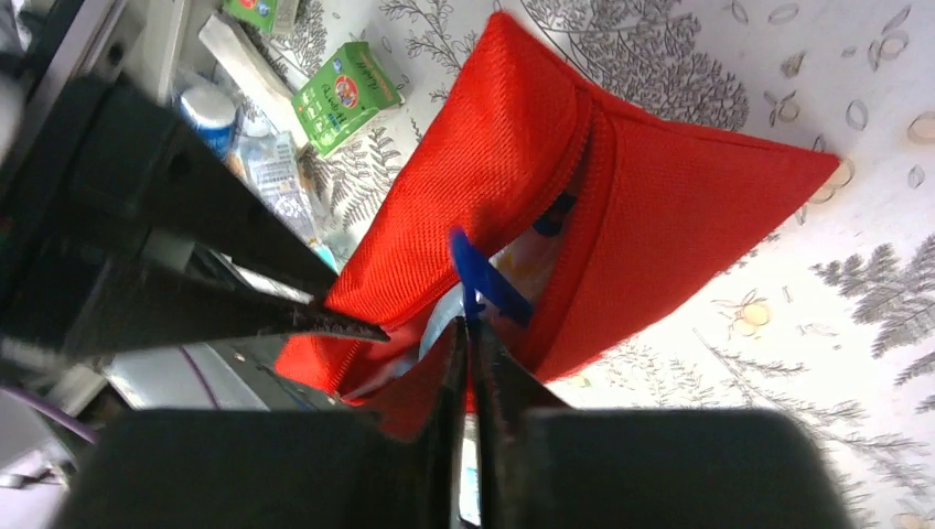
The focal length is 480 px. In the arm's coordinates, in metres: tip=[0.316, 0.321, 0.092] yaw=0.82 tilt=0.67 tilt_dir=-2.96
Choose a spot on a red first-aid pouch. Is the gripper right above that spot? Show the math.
Red first-aid pouch: at (686, 187)
Where the gripper would land: (576, 230)
Offset right in the image ≈ 0.051 m
Offset up in the image ≈ 0.048 m
Image right, in the arm's axes = (cos(yaw), sin(yaw)) = (cos(0.82), sin(0.82)) = (0.682, 0.731)
Image up, in the arm's axes = (-sin(yaw), cos(yaw)) = (-0.731, 0.682)
Move = offset right × image right + offset up × image up = 0.051 × (0.682, 0.731) + 0.048 × (-0.731, 0.682) = (0.000, 0.070) m
New position = tip + move = (0.316, 0.321) + (0.000, 0.070) = (0.316, 0.391) m
Length of the move = √(0.000² + 0.070²) = 0.070 m
Lined up (within 0.02 m)? 0.070 ≥ 0.02, so no
